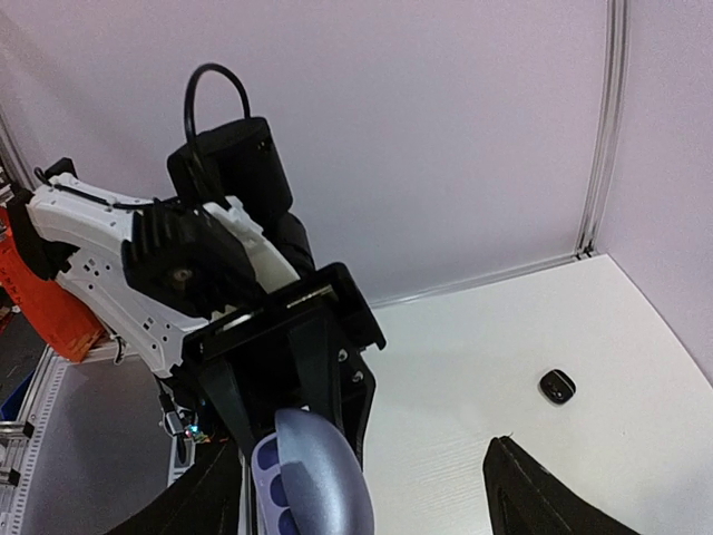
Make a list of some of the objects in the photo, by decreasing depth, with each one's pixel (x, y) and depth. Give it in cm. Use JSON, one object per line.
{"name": "orange plastic object", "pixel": [68, 326], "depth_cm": 64.1}
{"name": "small black object", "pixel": [556, 385], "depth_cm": 48.1}

